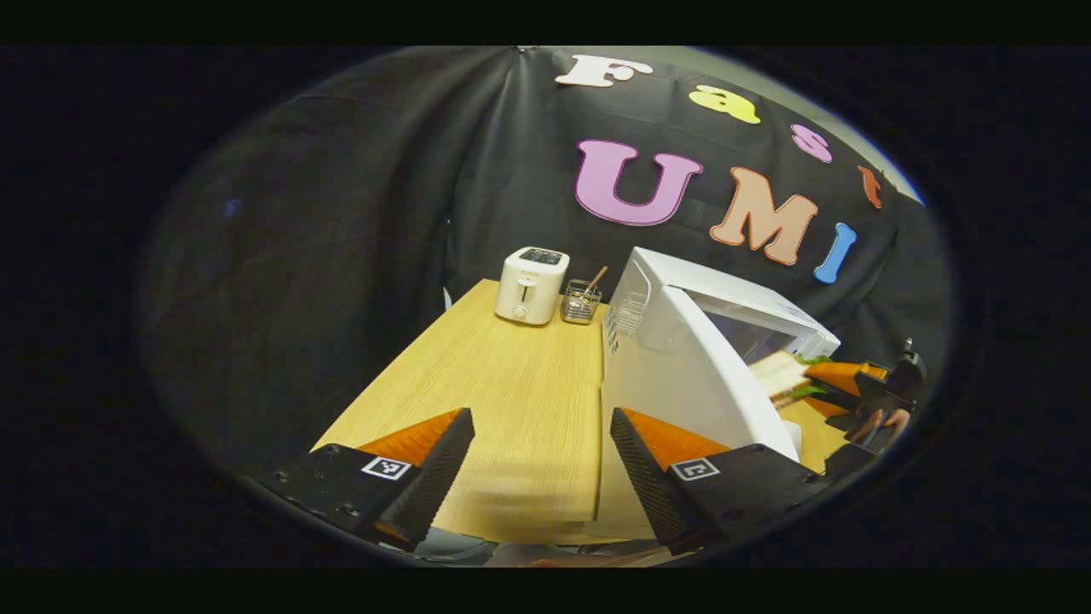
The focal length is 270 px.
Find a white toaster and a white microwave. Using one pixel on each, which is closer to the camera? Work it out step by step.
White toaster: at (532, 278), depth ≈ 52.8 cm
White microwave: at (695, 322), depth ≈ 23.9 cm
Compare the depths: 23.9 < 52.8
Closer to the camera: white microwave
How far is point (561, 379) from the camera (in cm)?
44.4
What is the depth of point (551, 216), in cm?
68.6
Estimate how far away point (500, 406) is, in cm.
35.9
